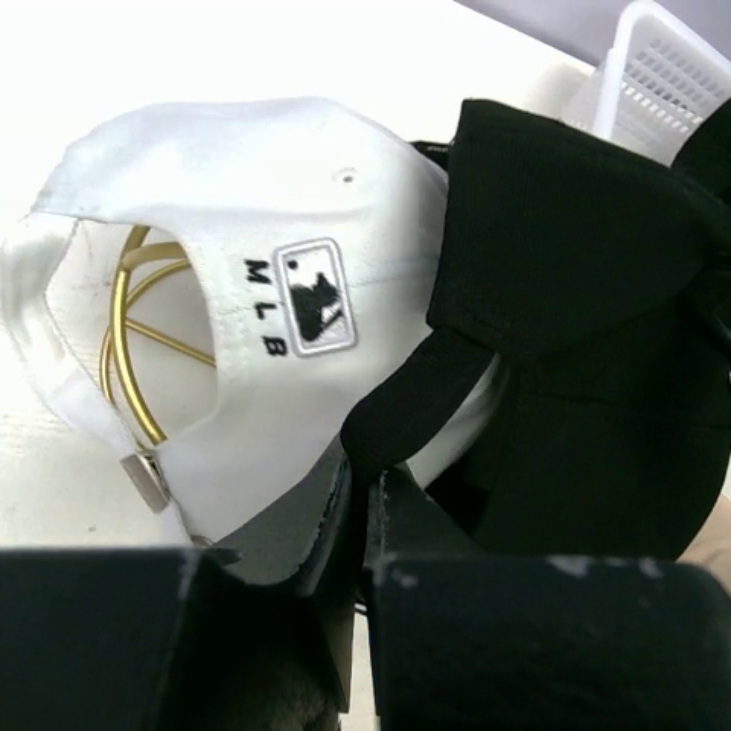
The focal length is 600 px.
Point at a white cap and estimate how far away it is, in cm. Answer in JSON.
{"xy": [305, 213], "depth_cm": 17.0}
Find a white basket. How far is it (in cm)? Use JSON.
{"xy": [663, 79], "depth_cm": 51.3}
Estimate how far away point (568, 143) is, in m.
0.15
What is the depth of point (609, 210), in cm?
15.2
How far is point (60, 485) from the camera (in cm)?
34.5
